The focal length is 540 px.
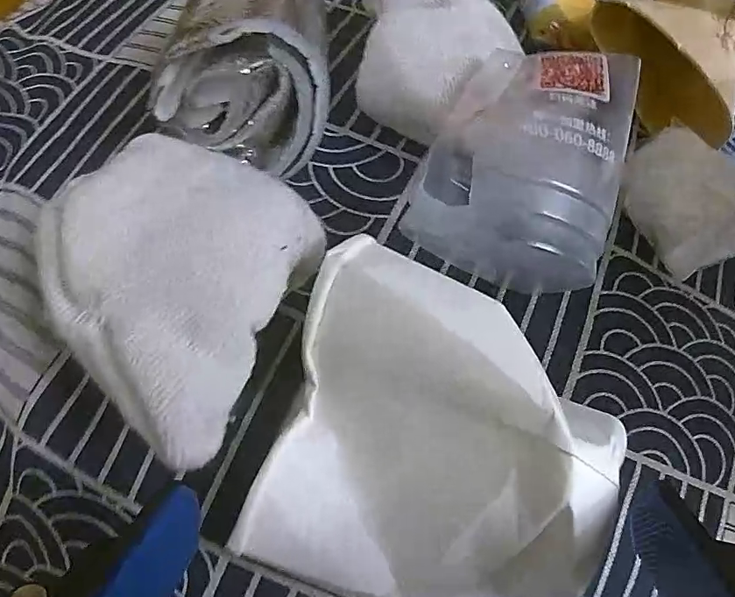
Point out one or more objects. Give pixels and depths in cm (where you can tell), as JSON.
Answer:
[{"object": "brown paper cup", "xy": [681, 59]}, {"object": "crumpled white paper carton", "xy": [418, 427], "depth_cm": 11.4}, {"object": "white balled sock", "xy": [173, 278], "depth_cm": 11.2}, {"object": "red label", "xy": [574, 75], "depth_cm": 13.4}, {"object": "squashed clear plastic bottle", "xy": [251, 59]}, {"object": "worktop", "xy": [681, 383], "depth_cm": 16.8}]

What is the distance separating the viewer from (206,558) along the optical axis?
134 millimetres

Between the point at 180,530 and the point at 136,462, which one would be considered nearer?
the point at 180,530

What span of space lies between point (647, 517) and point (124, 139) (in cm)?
20.8

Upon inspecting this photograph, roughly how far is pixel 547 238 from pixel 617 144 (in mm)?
36

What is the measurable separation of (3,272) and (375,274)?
0.14 m

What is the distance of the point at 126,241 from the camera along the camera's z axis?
113 mm

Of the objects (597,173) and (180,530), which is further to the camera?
(597,173)

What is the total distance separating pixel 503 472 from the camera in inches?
4.06

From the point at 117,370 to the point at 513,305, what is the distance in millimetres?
123

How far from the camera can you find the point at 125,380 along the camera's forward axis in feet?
0.35

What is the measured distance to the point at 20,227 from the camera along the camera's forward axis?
0.553 feet

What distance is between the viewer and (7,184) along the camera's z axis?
6.89 inches

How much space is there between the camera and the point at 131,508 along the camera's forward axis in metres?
0.14

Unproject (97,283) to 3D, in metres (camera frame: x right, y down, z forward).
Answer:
(-0.060, -0.004, 0.110)

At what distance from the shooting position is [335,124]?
0.651 ft

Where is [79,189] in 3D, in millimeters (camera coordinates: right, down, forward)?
(-71, -27, 118)

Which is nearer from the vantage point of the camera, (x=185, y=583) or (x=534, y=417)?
(x=534, y=417)
